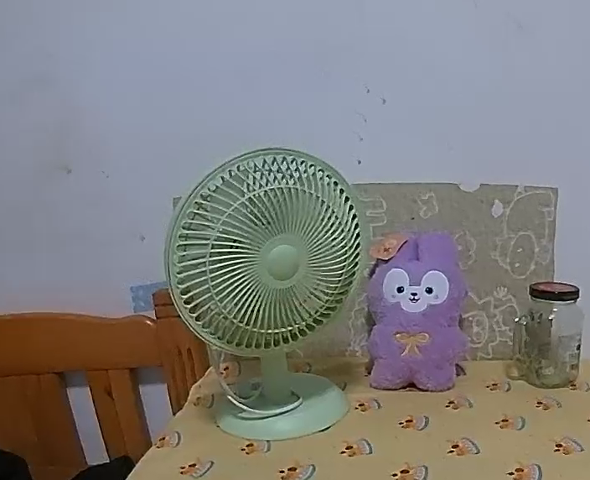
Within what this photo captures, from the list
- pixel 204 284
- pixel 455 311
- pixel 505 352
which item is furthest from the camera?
pixel 505 352

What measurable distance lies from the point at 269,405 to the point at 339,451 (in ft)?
0.397

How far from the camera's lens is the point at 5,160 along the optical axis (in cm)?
87.4

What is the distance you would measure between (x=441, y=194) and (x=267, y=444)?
1.455ft

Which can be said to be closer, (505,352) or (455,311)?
(455,311)

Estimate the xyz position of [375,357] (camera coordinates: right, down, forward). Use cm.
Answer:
(11.2, 16.4, 70.4)

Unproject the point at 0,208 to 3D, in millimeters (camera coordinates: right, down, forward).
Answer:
(-570, -99, 886)

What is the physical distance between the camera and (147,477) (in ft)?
1.673

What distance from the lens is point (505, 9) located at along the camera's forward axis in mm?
714

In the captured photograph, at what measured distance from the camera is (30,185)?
0.870 metres

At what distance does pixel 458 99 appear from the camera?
743 mm

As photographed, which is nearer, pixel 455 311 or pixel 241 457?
pixel 241 457

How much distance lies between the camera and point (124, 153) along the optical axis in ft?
2.734

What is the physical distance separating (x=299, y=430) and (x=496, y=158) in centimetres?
49.1

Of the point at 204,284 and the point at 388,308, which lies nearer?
the point at 204,284

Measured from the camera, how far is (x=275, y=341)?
0.551 m

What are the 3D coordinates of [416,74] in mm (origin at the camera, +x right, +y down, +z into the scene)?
(168, -259, 749)

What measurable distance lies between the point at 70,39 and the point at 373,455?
0.849 metres

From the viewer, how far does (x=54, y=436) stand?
893 mm

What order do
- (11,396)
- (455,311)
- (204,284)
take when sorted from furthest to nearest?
1. (11,396)
2. (455,311)
3. (204,284)

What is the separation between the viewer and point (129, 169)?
0.835 metres

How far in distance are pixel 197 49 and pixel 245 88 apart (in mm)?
112

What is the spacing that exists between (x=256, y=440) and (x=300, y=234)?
0.811 ft
